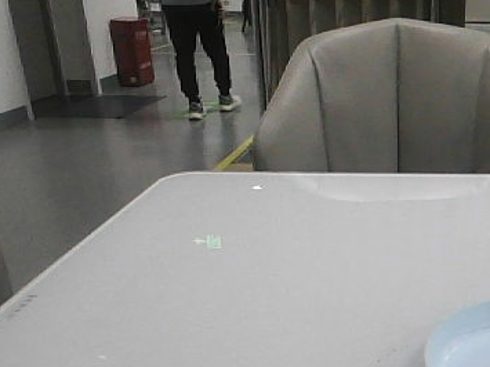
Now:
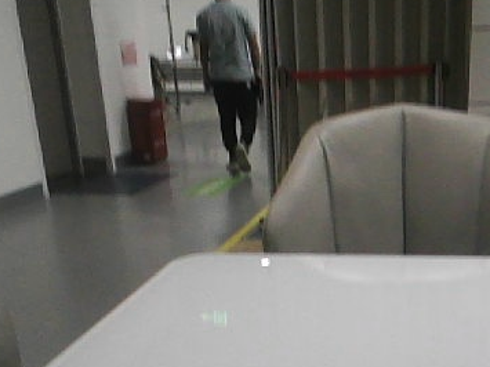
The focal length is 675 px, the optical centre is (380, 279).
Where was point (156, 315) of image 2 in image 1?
[147, 230]
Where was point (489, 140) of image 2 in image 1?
[486, 54]
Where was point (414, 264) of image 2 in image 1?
[409, 180]
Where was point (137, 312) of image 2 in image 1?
[128, 227]
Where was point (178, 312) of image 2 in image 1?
[170, 227]
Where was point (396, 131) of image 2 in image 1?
[390, 46]
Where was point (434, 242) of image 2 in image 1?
[429, 161]
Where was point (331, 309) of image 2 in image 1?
[325, 225]
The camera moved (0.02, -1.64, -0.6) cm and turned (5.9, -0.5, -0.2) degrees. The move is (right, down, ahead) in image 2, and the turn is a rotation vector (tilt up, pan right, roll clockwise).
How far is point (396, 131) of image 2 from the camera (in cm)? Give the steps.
Match in image 1: (390, 46)
Lens distortion: small
Without the rotation = (390, 46) rotated by (-5.9, 0.5, 0.2) degrees = (396, 121)
Parallax in y = 121 - 131 = -10 px
Pixels from centre = 121 - 279 = -158 px
Depth = (focal length * move down - pixels from centre * move ahead) / parallax = (675 * (-1.64) - (-158) * (-0.6)) / (-10) = (-1107 - 94.8) / (-10) = -1201.8 / (-10) = 120.2 cm
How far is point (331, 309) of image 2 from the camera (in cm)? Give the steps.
Match in image 1: (325, 225)
Lens distortion: small
Without the rotation = (325, 225) rotated by (-5.9, 0.5, 0.2) degrees = (331, 294)
Parallax in y = 294 - 309 = -15 px
Pixels from centre = 294 - 279 = 15 px
Depth = (focal length * move down - pixels from centre * move ahead) / parallax = (675 * (-1.64) - 15 * (-0.6)) / (-15) = (-1107 - (-9)) / (-15) = -1098 / (-15) = 73.2 cm
